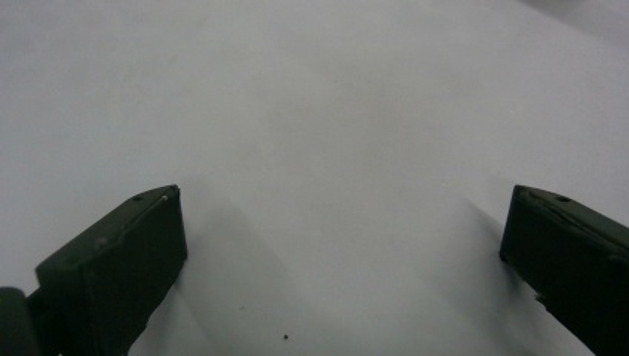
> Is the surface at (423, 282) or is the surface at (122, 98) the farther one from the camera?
Looking at the surface at (423, 282) and the surface at (122, 98), the one further back is the surface at (122, 98).
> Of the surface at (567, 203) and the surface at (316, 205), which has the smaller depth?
Depth-wise, of the surface at (567, 203) and the surface at (316, 205), the nearer is the surface at (567, 203).
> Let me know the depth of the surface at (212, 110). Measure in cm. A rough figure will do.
From where the picture was taken, the surface at (212, 110) is about 12 cm away.
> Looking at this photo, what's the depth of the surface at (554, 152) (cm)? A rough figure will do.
Measured from the camera, the surface at (554, 152) is 11 cm away.
